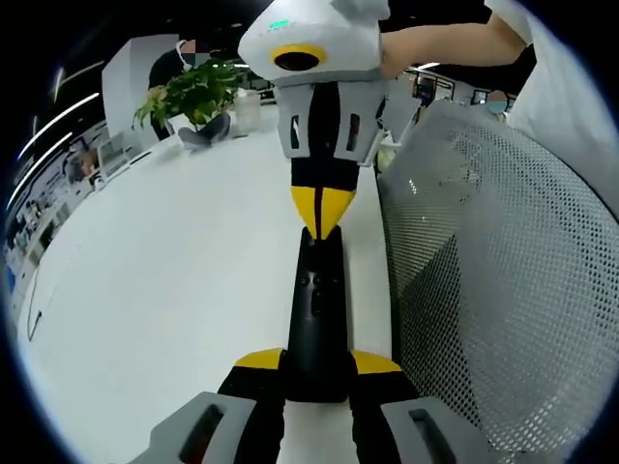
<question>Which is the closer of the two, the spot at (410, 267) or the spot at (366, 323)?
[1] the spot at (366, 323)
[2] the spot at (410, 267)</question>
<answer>[1] the spot at (366, 323)</answer>
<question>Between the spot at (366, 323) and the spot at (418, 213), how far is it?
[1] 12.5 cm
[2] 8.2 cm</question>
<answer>[1] 12.5 cm</answer>
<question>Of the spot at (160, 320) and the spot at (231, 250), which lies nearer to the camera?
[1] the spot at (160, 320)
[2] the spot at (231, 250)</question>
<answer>[1] the spot at (160, 320)</answer>
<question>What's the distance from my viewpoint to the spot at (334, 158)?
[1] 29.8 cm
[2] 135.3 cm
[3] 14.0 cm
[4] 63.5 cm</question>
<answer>[3] 14.0 cm</answer>
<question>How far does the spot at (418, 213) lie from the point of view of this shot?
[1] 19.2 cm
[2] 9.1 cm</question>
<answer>[1] 19.2 cm</answer>
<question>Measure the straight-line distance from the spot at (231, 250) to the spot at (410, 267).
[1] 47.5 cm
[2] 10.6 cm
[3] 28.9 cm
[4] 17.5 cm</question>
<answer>[4] 17.5 cm</answer>
